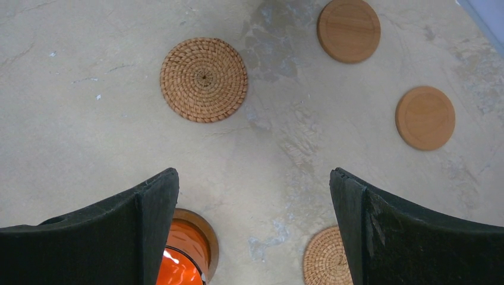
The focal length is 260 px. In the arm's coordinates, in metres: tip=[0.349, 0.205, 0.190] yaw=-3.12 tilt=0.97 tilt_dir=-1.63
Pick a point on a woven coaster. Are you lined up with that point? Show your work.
Woven coaster: at (204, 71)
Where the gripper would land if lowered straight down: (238, 167)
Error right in the picture ~ -0.044 m
Error up in the picture ~ 0.120 m
Picture right, in the arm's axes = (cos(yaw), sin(yaw)) = (cos(-3.12), sin(-3.12)) = (-1.000, -0.022)
Picture up, in the arm's axes = (-sin(yaw), cos(yaw)) = (0.022, -1.000)
Move = error right * picture right + error up * picture up = -0.044 * (-1.000, -0.022) + 0.120 * (0.022, -1.000) = (0.047, -0.119) m
Target = tip + move = (0.349, 0.205) + (0.047, -0.119) = (0.396, 0.086) m
Length of the move = sqrt(0.047**2 + (-0.119)**2) = 0.128 m
Lined up (within 0.02 m)? 0.128 >= 0.02, so no
